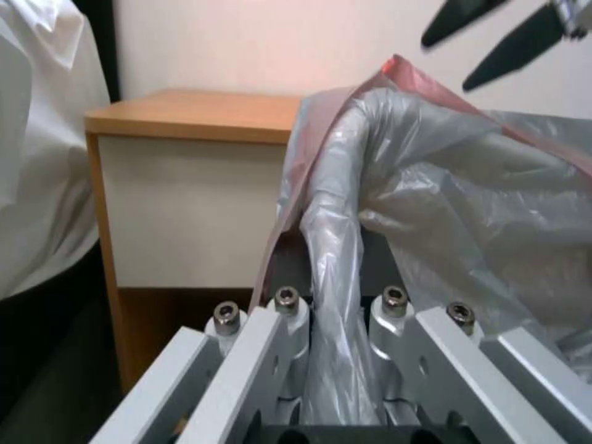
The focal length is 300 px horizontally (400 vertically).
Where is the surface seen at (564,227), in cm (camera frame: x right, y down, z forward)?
(13.3, 0.2, 14.7)

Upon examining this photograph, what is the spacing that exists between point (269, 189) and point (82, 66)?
1.069 feet

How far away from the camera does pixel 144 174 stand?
0.338m

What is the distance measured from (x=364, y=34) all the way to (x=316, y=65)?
11.2 centimetres

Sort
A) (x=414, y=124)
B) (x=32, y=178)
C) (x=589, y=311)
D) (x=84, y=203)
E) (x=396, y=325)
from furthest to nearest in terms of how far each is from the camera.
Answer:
(x=84, y=203) > (x=32, y=178) > (x=589, y=311) > (x=414, y=124) > (x=396, y=325)

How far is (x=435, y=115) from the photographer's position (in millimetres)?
127

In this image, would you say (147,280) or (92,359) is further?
(92,359)

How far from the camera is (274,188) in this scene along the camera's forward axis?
14.02 inches

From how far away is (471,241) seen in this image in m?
0.150

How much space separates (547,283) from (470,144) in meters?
0.078

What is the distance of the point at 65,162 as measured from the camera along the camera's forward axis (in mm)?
369

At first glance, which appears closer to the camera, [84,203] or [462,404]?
[462,404]

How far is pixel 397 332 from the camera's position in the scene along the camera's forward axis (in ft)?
0.291

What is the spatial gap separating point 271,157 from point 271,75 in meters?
0.339

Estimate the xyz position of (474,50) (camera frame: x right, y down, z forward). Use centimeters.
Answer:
(40.0, -28.7, 66.3)

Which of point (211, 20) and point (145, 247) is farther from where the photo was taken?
point (211, 20)

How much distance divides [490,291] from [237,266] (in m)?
0.286

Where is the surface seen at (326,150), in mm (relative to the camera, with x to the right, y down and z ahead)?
(12, -20, 112)

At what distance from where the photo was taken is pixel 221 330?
3.79 inches

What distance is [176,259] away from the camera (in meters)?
0.371

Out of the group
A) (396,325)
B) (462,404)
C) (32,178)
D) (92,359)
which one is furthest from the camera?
(92,359)

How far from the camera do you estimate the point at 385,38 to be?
0.638m

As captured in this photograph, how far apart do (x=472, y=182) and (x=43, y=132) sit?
41.9 cm
